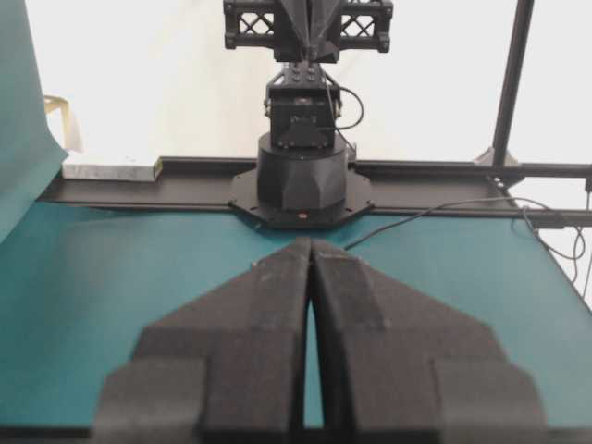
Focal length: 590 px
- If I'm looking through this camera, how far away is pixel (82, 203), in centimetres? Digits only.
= 81.9
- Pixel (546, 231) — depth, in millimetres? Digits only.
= 778
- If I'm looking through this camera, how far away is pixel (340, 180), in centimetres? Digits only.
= 78.6
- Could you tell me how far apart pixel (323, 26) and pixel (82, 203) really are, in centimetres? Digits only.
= 41.5
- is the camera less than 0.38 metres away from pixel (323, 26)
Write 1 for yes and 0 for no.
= 0
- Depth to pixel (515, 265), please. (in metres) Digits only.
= 0.688
